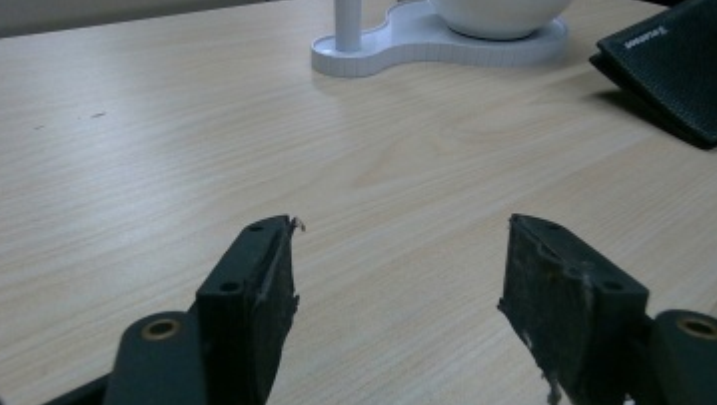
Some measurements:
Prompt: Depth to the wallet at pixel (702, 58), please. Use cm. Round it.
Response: 28 centimetres

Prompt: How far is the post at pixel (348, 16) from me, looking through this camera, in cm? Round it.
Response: 33 centimetres

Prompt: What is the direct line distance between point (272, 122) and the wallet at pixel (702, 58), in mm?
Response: 283 millimetres

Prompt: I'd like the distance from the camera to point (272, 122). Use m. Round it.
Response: 0.27 metres

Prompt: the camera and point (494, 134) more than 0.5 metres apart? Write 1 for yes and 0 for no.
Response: 0

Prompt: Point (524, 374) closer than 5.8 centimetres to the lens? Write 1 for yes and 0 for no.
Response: 0

